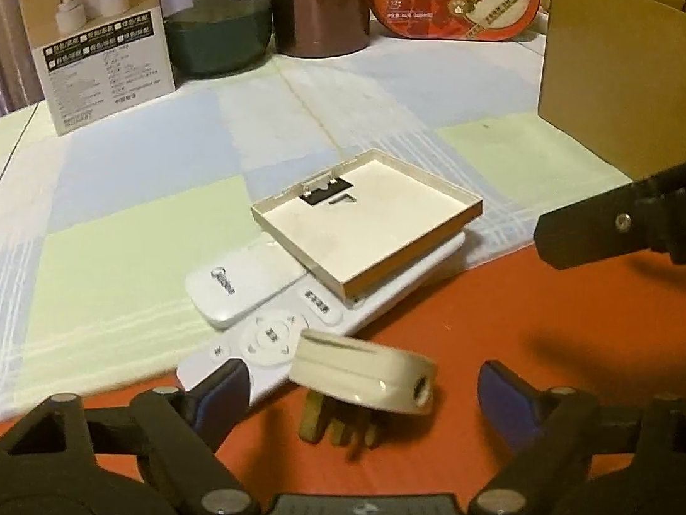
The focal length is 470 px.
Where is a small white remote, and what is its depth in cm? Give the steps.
Pixel: (238, 281)
Edge pixels: (196, 309), (284, 249)
Size in pixels = √((284 − 196)² + (309 − 249)²) = 107 px
True size ≈ 5.1 cm
Distance from the camera = focal length × true size ÷ size in pixels = 470 × 5.1 ÷ 107 = 22.4 cm
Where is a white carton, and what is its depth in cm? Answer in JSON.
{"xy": [93, 21], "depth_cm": 33.6}
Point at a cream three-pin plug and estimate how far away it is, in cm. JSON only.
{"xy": [361, 371], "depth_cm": 14.6}
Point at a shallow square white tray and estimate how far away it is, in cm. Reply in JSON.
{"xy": [368, 221], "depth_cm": 23.2}
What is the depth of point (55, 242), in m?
0.261
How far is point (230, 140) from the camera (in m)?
0.344
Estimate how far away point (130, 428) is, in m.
0.085
